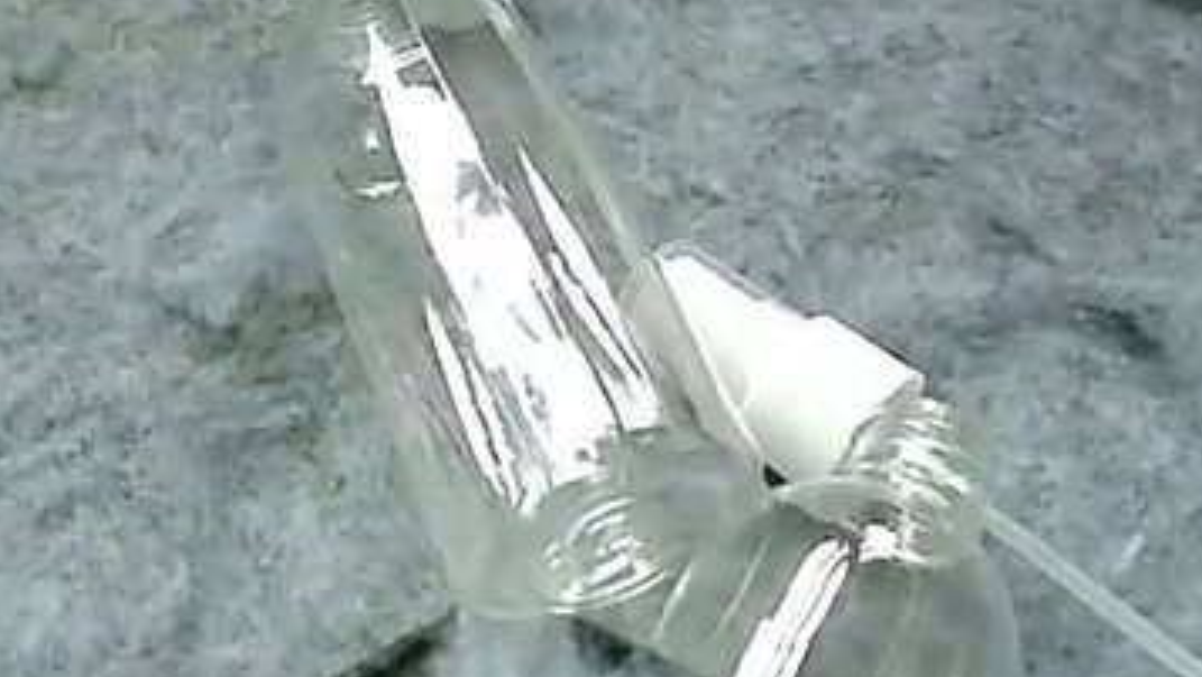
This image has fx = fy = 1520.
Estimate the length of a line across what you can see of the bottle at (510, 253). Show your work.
True size ≈ 4.4 cm
Edges: (348, 320), (622, 207)
Apparent size = √((622 − 348)² + (320 − 207)²) = 296 px
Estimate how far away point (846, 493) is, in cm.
18.5
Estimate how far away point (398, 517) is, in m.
0.212
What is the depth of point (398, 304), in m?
0.209
